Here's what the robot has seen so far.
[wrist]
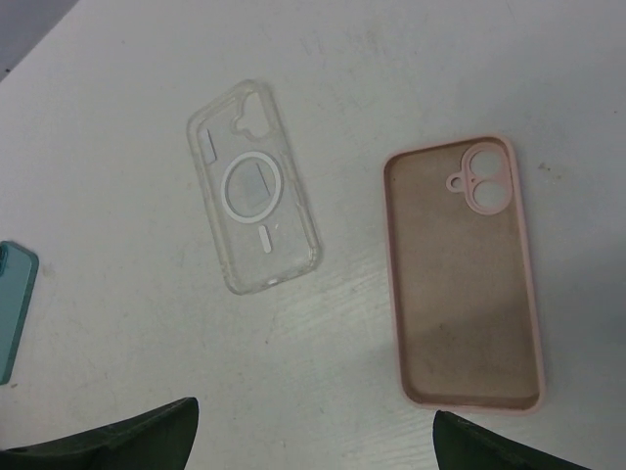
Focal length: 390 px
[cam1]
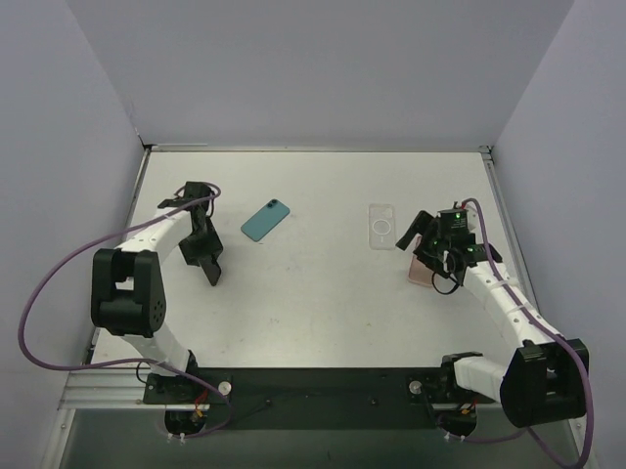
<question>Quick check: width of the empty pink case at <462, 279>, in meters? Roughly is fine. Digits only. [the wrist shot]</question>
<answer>0.07</answer>
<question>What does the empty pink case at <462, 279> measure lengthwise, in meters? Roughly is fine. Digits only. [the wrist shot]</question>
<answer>0.15</answer>
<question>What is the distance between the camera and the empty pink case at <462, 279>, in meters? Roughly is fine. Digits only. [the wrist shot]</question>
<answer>0.21</answer>
